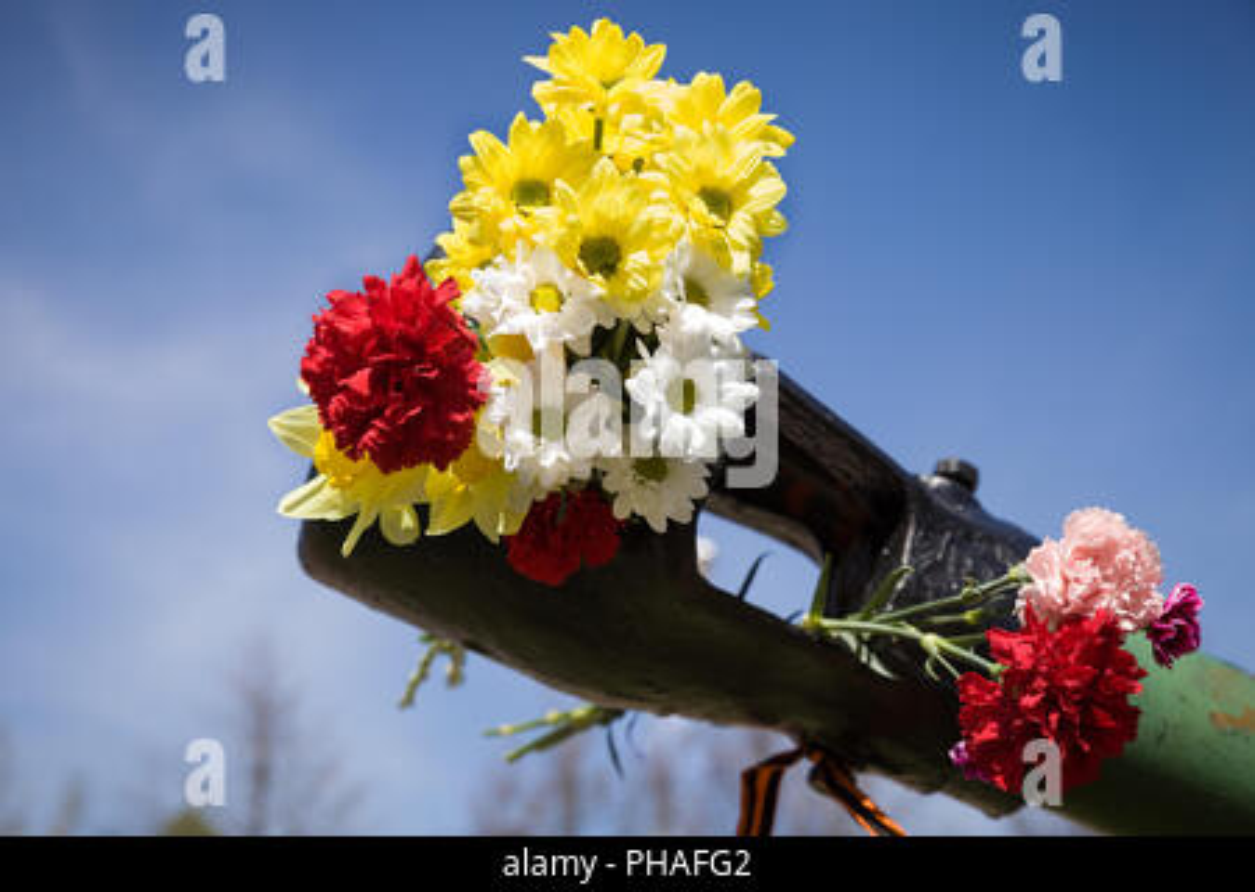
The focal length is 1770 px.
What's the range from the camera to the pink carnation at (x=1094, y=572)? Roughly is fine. ~757 mm
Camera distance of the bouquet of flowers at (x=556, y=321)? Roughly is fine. ~667 mm
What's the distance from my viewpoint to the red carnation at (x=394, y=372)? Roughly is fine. ~656 mm
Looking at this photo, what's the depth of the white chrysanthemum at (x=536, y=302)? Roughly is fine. ~673 mm
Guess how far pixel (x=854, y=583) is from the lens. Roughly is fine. ~920 mm
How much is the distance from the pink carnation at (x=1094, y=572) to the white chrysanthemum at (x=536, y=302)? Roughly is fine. ~272 mm
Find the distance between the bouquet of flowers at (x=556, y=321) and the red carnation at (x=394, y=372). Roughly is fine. ~64 mm
